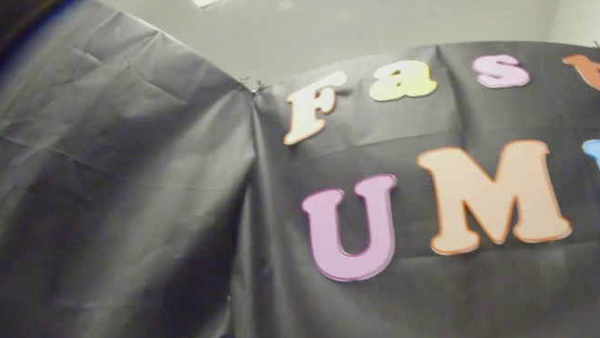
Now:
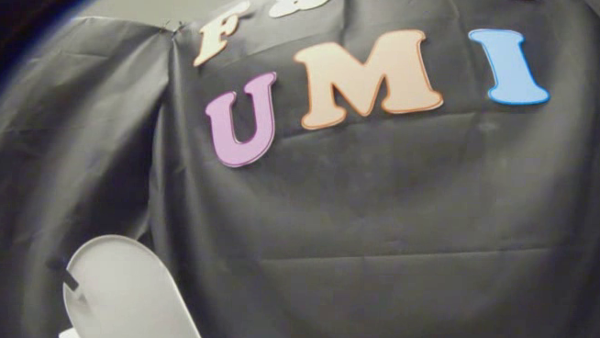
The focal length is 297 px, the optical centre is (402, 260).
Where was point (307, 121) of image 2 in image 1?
[438, 244]
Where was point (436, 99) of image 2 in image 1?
[565, 227]
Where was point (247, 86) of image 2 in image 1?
[358, 187]
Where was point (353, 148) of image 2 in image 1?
[482, 277]
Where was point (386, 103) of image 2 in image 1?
[519, 230]
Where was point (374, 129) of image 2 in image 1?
[505, 258]
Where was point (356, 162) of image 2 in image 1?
[491, 292]
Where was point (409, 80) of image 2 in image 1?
[539, 203]
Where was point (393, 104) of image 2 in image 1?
[525, 231]
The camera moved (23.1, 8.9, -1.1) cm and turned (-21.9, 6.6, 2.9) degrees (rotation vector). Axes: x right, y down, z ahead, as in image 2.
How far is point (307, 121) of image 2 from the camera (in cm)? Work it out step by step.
Same point in image 1: (438, 244)
Lens distortion: too large to triangulate
Depth by eye: about 64.3 cm
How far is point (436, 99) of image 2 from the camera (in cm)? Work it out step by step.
Same point in image 1: (565, 227)
Lens distortion: too large to triangulate
Depth by eye: about 60.5 cm
